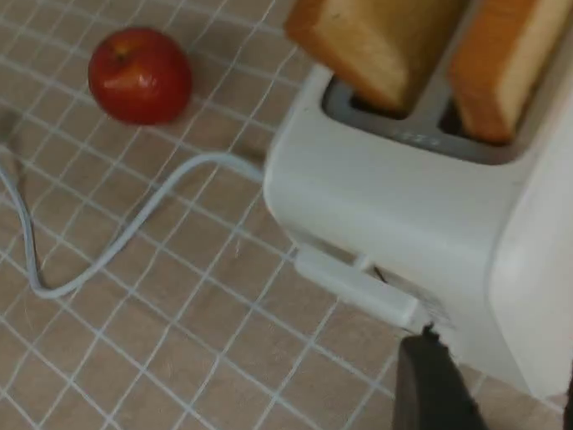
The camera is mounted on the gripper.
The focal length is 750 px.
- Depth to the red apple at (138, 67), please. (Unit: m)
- Its depth is about 0.571 m.
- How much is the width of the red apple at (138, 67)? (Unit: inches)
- Close to 3.2 in.
